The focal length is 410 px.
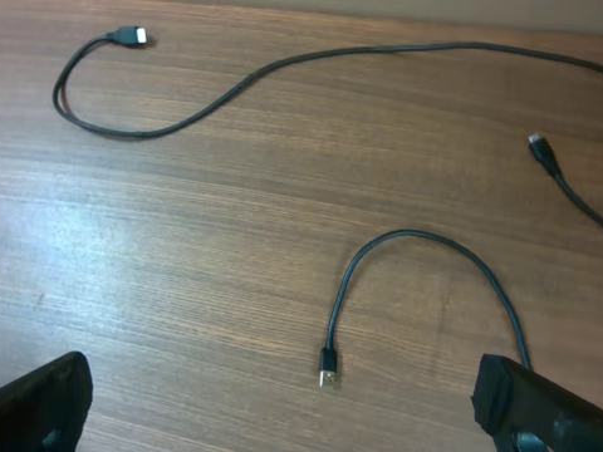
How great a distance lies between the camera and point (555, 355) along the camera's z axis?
0.352 metres

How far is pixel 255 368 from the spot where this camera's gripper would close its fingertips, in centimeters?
28.3

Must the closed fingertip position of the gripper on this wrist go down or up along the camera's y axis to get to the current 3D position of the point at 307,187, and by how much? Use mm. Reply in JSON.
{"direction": "up", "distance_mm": 73}

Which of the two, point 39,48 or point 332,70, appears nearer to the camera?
point 332,70

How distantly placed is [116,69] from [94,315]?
0.283 meters

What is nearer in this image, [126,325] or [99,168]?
[126,325]

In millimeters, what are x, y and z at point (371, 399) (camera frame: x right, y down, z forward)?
(59, 148, 348)

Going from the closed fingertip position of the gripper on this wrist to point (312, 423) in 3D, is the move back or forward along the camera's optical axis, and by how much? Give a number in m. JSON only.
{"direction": "forward", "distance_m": 0.250}

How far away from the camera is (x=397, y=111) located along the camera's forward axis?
0.431 meters

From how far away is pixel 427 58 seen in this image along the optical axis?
1.472 ft

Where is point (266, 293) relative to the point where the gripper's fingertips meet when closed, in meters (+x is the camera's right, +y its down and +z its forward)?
(-0.029, 0.028, 0.285)

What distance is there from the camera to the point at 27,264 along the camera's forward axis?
40.0 centimetres

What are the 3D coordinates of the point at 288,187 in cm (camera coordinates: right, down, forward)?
(-1.4, -3.9, 41.1)

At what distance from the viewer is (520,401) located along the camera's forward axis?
81 millimetres

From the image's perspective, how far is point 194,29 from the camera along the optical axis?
47.8 cm

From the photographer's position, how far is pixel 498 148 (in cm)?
41.3

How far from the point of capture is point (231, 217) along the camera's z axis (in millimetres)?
404

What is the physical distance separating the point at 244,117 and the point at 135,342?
0.828 feet

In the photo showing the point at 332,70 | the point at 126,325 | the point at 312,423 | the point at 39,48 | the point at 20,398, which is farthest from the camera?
the point at 39,48

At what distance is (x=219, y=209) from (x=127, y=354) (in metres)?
0.161

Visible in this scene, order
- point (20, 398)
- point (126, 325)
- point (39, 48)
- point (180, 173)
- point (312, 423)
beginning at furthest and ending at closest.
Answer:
1. point (39, 48)
2. point (180, 173)
3. point (126, 325)
4. point (312, 423)
5. point (20, 398)

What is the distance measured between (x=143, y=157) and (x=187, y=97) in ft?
0.277

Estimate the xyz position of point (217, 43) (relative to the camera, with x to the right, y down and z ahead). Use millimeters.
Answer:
(-98, -213, 470)

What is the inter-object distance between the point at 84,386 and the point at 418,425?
12.48 inches

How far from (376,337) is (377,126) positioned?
213 mm

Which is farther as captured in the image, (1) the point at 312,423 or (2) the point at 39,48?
(2) the point at 39,48

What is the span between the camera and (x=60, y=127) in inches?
17.60
